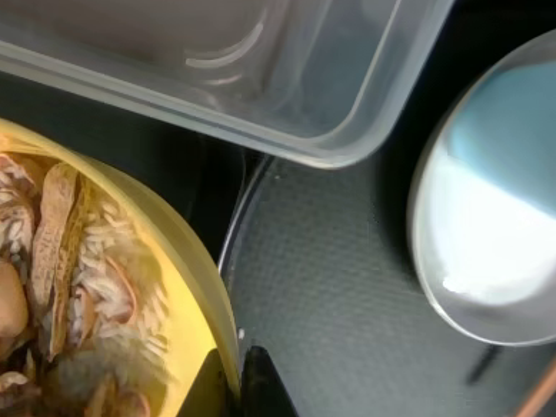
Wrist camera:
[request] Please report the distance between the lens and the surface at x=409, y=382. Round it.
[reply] Around 31 centimetres.
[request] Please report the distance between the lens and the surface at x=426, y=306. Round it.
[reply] Around 30 centimetres.
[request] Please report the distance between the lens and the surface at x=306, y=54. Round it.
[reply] Around 21 centimetres.
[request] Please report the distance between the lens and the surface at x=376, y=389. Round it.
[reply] Around 31 centimetres.
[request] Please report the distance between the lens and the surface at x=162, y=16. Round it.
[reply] Around 20 centimetres.
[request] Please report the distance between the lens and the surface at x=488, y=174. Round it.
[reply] Around 22 centimetres.
